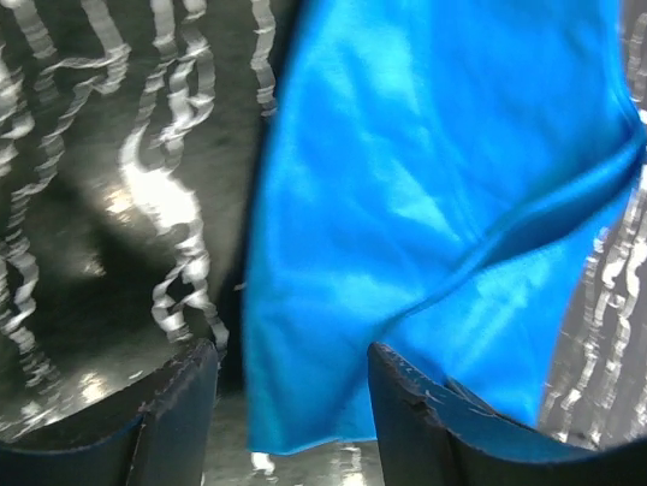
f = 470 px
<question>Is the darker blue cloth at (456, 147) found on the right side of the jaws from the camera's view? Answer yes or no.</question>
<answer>yes</answer>
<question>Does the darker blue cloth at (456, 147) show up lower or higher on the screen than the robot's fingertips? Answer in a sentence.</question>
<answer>In the picture, the darker blue cloth at (456, 147) appears higher than the robot's fingertips.</answer>
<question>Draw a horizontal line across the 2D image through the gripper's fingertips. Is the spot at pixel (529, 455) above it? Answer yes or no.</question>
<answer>No.</answer>
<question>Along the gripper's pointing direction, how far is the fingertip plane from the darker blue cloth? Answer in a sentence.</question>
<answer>For the fingertips to be even with the darker blue cloth, the arm must advance 11.7 cm.</answer>
